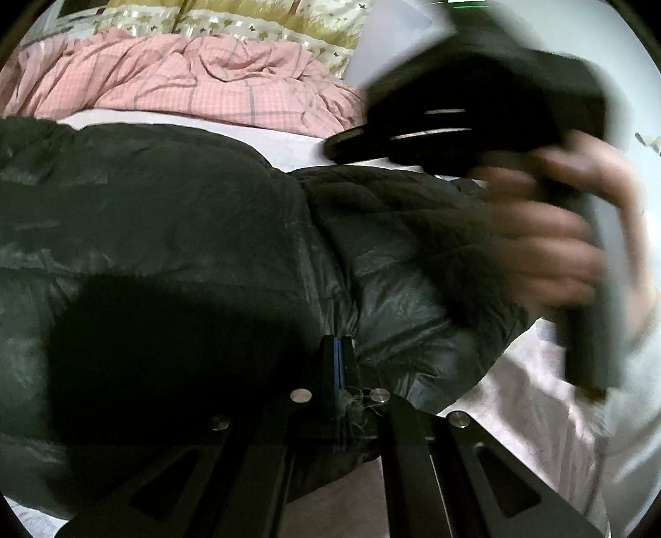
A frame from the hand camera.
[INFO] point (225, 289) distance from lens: 3.6 inches
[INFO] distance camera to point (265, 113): 15.7 inches
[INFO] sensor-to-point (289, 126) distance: 16.6 inches
